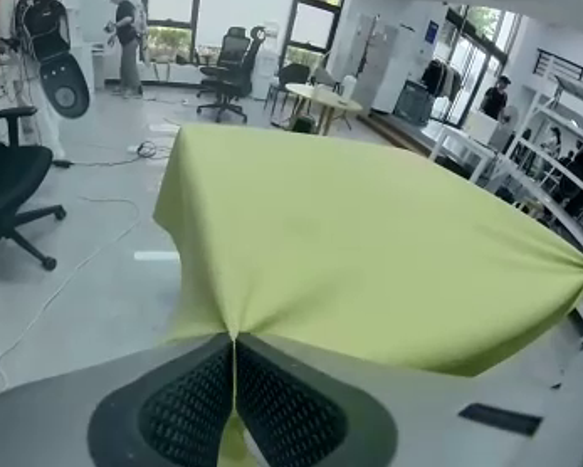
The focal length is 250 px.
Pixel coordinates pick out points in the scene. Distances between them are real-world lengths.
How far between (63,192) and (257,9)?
6132 millimetres

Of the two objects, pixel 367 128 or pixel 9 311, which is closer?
pixel 9 311

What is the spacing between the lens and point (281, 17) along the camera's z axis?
5246 mm

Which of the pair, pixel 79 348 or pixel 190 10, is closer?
pixel 79 348

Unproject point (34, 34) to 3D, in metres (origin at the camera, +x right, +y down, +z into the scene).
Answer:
(-2.039, -1.660, 1.099)

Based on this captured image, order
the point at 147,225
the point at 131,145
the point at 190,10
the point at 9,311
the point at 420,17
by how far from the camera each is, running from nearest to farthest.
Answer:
1. the point at 9,311
2. the point at 147,225
3. the point at 131,145
4. the point at 190,10
5. the point at 420,17

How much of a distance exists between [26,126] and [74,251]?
184.6 cm

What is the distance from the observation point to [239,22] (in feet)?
16.319

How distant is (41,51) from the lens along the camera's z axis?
122.1cm

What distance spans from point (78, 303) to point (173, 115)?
349.8cm

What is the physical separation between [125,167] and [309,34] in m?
6.258

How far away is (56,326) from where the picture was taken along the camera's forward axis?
3.487 feet

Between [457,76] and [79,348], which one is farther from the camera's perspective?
[457,76]

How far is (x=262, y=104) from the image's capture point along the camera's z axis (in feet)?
17.366

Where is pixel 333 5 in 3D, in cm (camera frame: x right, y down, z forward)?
(137.7, -589.7, 544.2)

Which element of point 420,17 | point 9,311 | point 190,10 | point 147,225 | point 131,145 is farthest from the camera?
point 420,17

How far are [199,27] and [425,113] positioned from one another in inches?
269.28

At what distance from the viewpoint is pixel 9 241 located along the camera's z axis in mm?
1217

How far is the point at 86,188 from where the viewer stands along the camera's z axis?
6.204ft

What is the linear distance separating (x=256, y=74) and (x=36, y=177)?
5.605m

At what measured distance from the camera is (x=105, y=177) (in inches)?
82.16

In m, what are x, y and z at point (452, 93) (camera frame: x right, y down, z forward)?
(5.499, -4.443, 7.438)

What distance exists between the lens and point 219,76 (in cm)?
344.8
